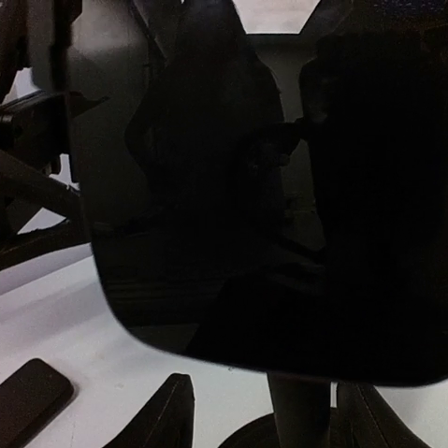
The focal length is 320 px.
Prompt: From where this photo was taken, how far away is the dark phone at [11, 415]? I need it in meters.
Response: 0.162

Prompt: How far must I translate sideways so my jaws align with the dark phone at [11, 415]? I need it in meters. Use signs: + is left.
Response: 0.191

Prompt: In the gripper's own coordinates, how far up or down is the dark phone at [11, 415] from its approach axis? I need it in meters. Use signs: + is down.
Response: 0.114

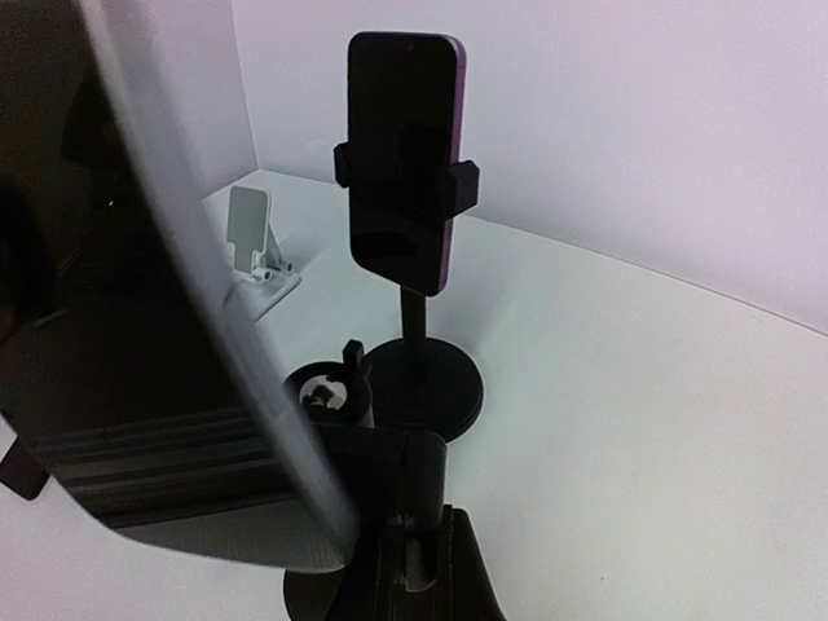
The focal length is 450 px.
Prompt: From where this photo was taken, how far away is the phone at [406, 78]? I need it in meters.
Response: 0.200

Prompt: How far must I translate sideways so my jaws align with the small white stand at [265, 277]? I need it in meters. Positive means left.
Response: 0.142

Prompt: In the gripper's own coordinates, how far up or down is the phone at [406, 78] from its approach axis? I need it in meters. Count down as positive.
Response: -0.103

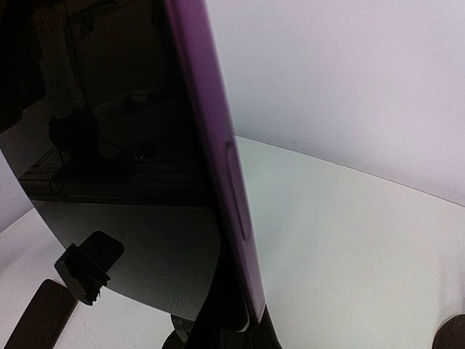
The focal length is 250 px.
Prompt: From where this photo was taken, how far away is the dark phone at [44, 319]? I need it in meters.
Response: 0.231

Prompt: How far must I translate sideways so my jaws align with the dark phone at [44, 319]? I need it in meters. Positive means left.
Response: 0.241

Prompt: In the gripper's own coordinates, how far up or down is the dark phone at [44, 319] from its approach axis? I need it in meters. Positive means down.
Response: 0.186

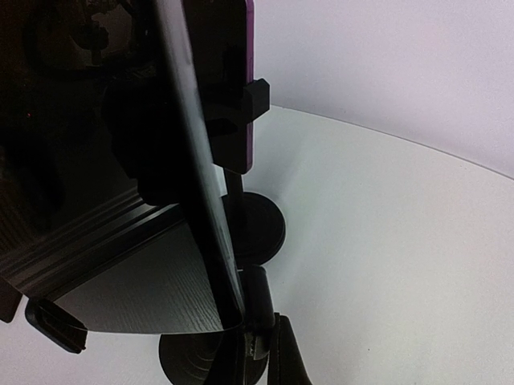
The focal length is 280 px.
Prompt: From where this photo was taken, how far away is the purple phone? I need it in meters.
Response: 0.156

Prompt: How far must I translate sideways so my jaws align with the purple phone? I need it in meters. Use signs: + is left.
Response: 0.018

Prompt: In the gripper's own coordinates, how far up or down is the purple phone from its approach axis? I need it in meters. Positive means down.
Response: -0.117

